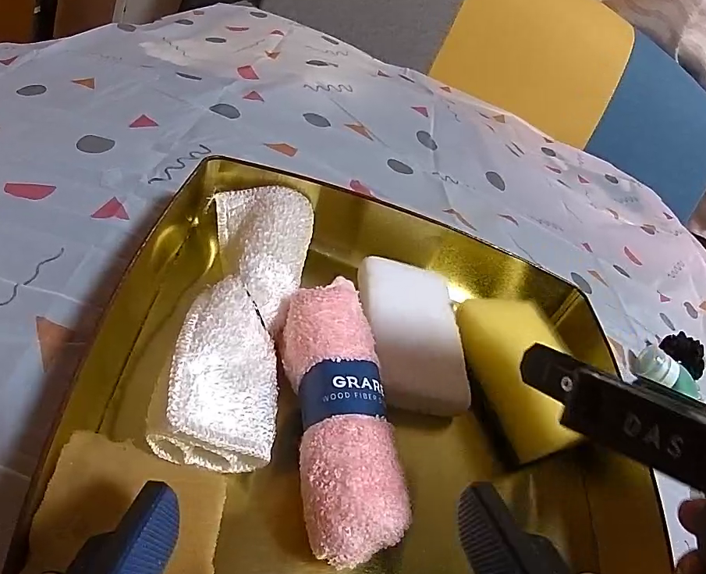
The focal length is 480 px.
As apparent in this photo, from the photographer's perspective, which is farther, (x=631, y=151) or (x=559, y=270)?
(x=631, y=151)

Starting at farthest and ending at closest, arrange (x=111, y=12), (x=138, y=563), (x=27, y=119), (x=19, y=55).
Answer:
(x=111, y=12)
(x=19, y=55)
(x=27, y=119)
(x=138, y=563)

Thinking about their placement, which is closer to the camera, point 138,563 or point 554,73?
point 138,563

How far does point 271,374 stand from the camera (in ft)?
0.66

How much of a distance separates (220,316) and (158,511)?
109 mm

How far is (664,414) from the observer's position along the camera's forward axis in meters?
0.12

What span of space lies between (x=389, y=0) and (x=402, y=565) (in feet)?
3.27

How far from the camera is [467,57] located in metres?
0.91

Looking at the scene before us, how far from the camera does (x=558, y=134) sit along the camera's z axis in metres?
0.97

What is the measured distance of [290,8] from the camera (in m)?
0.89

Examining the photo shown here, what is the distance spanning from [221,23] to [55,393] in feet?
2.31

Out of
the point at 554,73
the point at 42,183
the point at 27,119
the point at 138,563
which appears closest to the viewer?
the point at 138,563

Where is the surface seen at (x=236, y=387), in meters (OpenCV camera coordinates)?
(-0.045, 0.038, 0.178)

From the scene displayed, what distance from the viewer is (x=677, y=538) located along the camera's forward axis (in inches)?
10.44

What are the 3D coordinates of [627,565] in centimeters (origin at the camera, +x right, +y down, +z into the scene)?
(15.4, 14.3, 19.7)

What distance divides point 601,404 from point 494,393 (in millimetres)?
125

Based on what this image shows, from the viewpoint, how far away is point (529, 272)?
323 mm

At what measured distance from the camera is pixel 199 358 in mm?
173

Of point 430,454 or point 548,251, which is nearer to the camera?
point 430,454

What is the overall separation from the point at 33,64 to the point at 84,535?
511 millimetres

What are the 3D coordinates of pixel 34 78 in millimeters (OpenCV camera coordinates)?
(-315, -228, 379)

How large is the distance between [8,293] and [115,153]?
0.516 ft

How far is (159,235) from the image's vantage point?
218 mm
